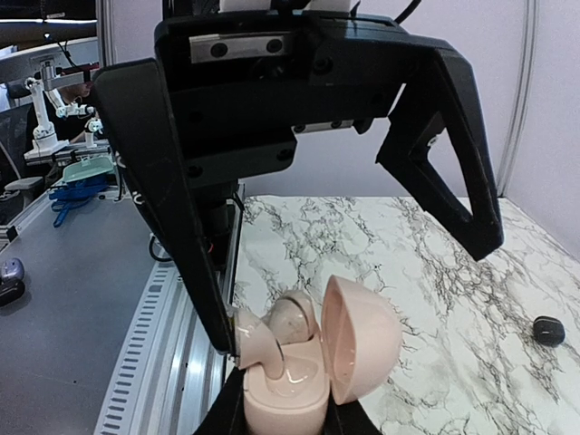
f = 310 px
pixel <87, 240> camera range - 20.2 in
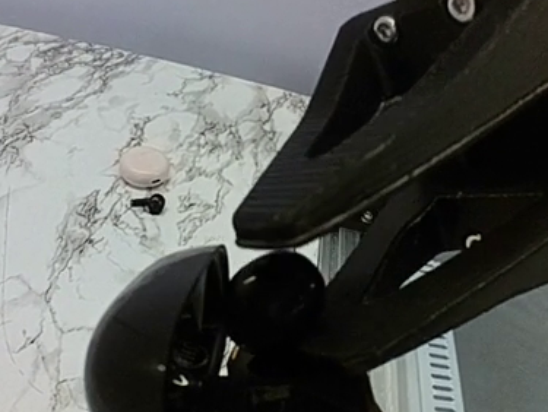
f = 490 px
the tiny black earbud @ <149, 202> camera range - 17.5 in
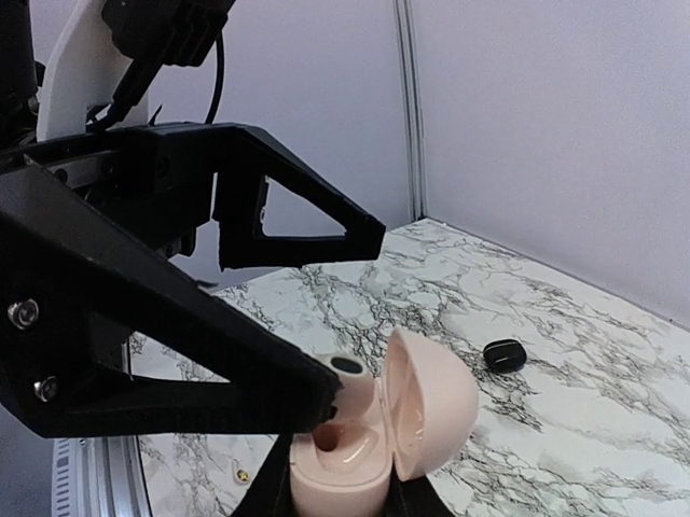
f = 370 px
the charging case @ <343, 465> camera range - 2.5 in
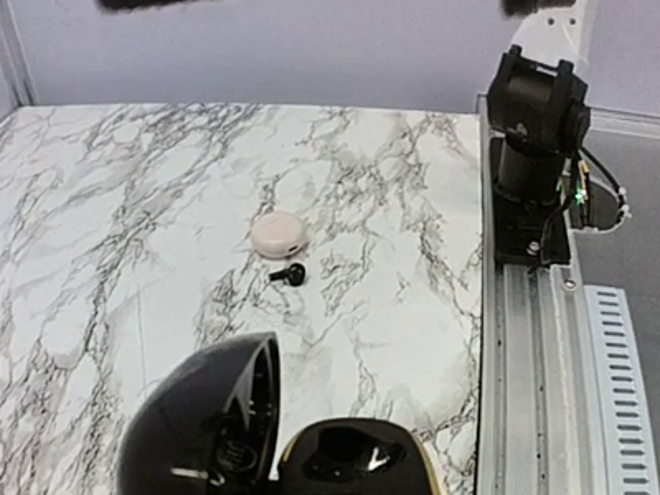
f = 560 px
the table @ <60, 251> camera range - 20.3 in
